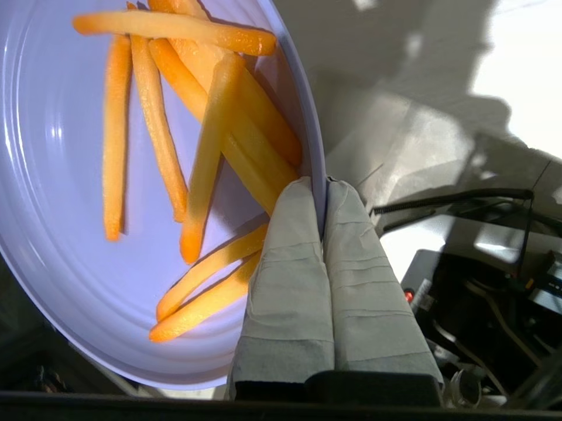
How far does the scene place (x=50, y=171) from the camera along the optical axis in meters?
0.21

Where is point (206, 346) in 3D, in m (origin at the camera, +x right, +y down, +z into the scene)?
(-0.036, 0.067, 0.184)

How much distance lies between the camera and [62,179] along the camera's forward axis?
21.1 cm

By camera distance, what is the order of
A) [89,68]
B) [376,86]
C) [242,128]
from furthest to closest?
[376,86] > [89,68] > [242,128]

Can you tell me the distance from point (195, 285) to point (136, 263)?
45mm

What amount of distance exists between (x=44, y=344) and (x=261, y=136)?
447mm

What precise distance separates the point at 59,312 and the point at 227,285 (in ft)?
0.35

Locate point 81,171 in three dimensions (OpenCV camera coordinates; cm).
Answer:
(-10.9, -2.2, 20.6)

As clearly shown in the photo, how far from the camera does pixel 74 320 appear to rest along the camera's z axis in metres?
0.20

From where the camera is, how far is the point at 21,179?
0.21m

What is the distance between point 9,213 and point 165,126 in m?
0.12

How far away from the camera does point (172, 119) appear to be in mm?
168

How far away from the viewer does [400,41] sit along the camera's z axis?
0.24 m

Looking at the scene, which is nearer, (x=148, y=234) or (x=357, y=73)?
(x=148, y=234)

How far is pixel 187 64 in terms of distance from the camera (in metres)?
0.15

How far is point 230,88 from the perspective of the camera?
13.5cm

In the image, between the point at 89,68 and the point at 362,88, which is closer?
the point at 89,68

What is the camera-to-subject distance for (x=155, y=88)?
0.16 m

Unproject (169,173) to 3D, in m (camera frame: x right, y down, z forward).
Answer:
(-0.051, -0.017, 0.172)

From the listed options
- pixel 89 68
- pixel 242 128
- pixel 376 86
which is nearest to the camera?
pixel 242 128

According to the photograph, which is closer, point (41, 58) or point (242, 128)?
point (242, 128)

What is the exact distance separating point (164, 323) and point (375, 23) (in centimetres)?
22.1

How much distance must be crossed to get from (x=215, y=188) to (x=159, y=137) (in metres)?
0.04
